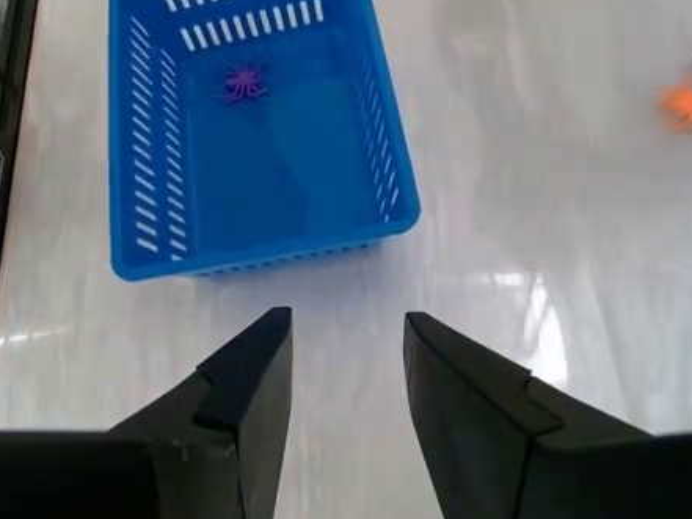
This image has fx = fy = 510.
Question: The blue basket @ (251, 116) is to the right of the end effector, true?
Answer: No.

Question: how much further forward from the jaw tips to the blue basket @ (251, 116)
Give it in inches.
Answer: 6.8

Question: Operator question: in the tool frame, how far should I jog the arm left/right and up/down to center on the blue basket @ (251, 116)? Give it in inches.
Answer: left by 1.6 / up by 1.0

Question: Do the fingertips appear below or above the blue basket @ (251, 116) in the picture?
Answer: Below.

